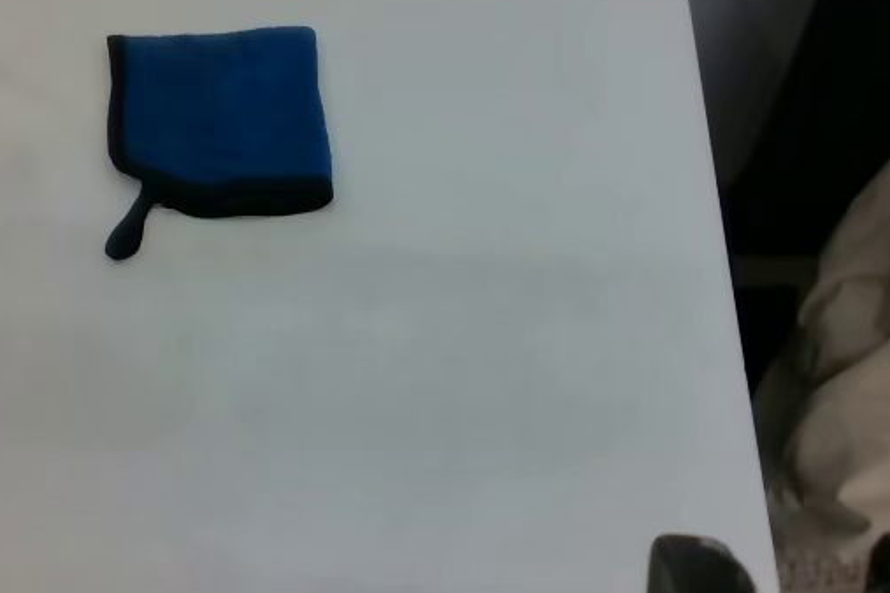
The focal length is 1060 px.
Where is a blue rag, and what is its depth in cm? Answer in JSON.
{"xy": [216, 116], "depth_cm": 56.8}
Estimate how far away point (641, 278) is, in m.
0.54
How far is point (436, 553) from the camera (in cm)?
46.9
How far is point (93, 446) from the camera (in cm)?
48.4
